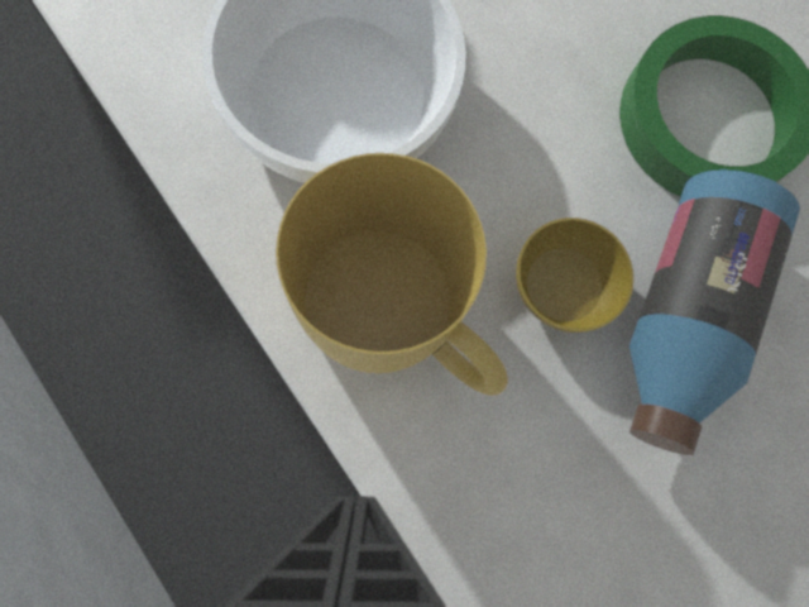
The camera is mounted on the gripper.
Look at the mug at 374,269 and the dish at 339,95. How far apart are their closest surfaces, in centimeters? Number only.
1.0
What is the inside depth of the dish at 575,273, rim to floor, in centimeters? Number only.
2.1
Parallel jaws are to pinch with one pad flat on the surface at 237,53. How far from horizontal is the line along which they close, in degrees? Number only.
23
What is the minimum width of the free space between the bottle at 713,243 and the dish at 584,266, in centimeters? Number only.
0.7
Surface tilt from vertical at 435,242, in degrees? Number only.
6
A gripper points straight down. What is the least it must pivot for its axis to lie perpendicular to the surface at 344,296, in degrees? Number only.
0
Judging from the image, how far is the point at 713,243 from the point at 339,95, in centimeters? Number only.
20.6
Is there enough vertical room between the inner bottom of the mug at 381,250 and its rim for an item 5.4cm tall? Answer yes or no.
yes
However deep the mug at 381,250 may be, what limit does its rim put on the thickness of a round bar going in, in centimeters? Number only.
8.3
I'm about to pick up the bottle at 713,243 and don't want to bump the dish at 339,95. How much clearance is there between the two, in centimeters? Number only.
12.3
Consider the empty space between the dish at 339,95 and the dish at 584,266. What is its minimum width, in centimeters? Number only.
6.7
